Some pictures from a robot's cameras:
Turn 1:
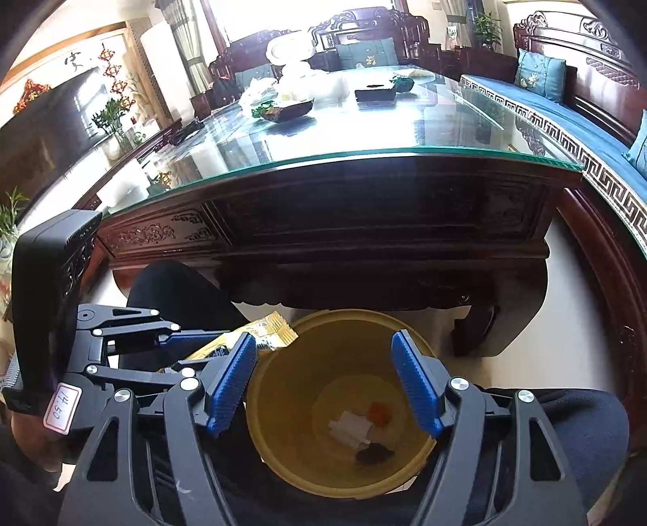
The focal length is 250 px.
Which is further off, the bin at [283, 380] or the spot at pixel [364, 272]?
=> the bin at [283, 380]
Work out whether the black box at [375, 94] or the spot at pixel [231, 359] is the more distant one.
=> the black box at [375, 94]
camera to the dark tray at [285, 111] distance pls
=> 339 mm
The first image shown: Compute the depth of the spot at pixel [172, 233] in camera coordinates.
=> 374 mm
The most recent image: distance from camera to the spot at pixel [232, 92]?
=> 1776 mm
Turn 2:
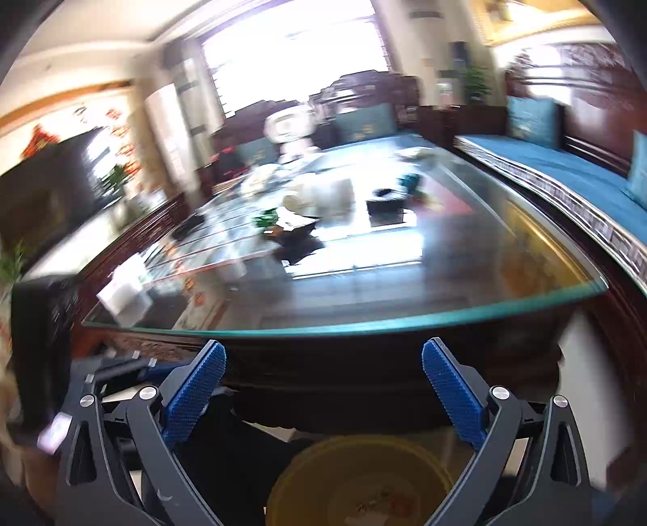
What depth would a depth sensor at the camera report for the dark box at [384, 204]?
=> 371 mm
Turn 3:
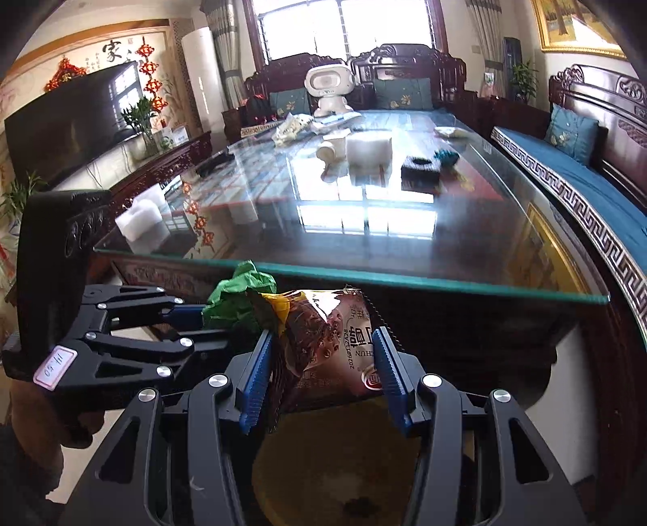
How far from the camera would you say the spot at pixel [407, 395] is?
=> 70 mm
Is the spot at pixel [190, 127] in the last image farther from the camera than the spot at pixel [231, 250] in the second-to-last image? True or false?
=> true
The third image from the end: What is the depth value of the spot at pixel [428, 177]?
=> 219 mm
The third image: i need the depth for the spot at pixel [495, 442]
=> 43 mm
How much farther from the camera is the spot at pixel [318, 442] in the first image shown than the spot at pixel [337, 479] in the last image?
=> 81 mm
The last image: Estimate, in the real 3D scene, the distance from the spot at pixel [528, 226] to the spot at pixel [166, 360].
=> 404 mm
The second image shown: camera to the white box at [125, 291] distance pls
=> 386 mm
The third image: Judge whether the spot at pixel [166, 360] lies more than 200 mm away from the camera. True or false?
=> false
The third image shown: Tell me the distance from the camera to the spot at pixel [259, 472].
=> 304 mm
